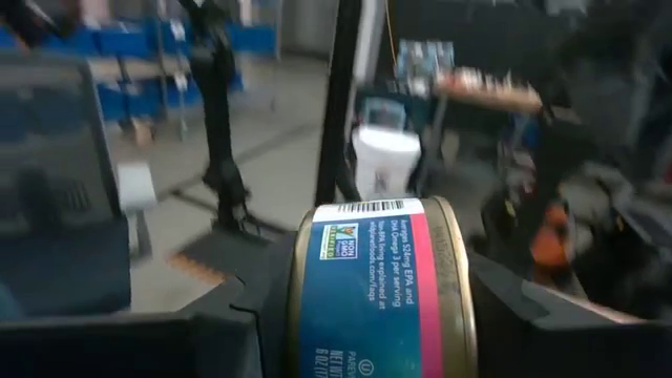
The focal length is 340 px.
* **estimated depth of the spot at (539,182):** 20.0 inches
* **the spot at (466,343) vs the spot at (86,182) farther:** The spot at (86,182)
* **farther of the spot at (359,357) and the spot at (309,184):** The spot at (309,184)
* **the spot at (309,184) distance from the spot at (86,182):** 76.5 inches
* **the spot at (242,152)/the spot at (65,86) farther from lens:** The spot at (242,152)
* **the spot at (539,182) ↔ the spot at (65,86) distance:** 50.4 inches
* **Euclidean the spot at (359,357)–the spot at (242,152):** 137.9 inches
